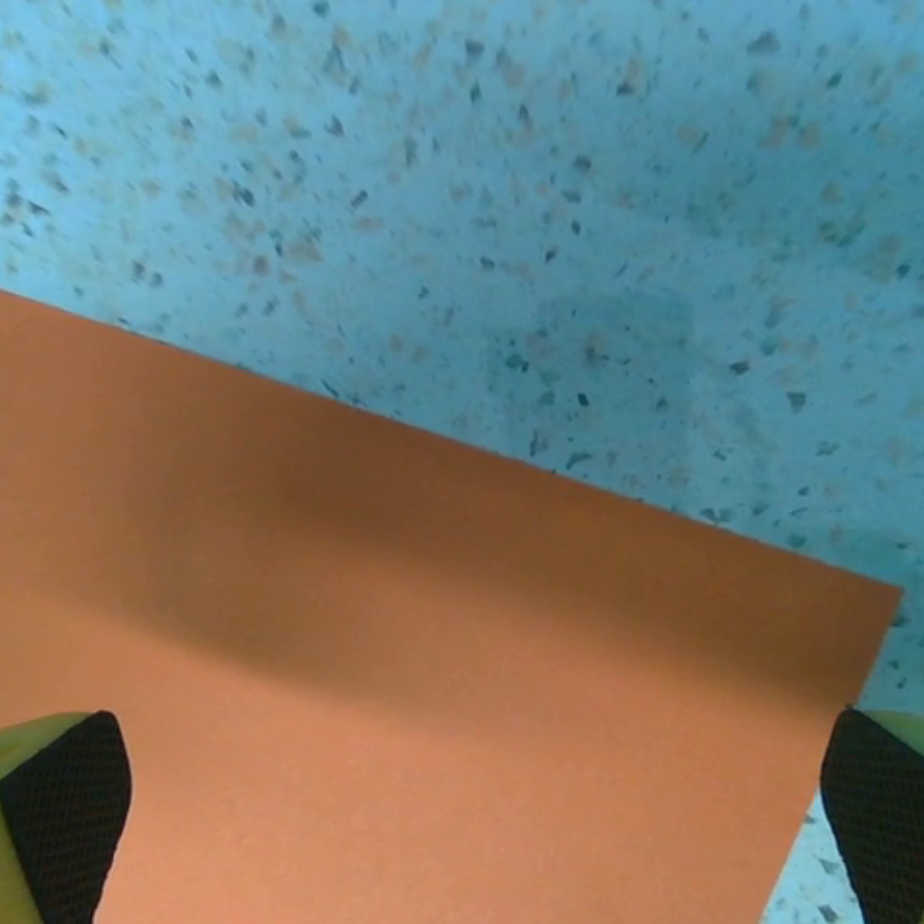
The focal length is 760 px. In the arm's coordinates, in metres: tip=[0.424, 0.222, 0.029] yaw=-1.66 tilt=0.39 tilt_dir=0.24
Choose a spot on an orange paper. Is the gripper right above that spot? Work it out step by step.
Orange paper: pixel (424, 678)
Going straight down, the gripper lands at: (489, 694)
Gap right in the picture ≈ -0.009 m
Gap up in the picture ≈ 0.002 m
Picture right, in the arm's axes = (cos(yaw), sin(yaw)) = (cos(-1.66), sin(-1.66)) = (-0.089, -0.996)
Picture up, in the arm's axes = (-sin(yaw), cos(yaw)) = (0.996, -0.089)
Move = gap right * picture right + gap up * picture up = -0.009 * (-0.089, -0.996) + 0.002 * (0.996, -0.089) = (0.003, 0.009) m
Goal = tip + move = (0.424, 0.222) + (0.003, 0.009) = (0.427, 0.231) m
Distance to move = sqrt(0.003^2 + 0.009^2) = 0.009 m
Lined up (within 0.02 m)? 0.009 < 0.02, so yes
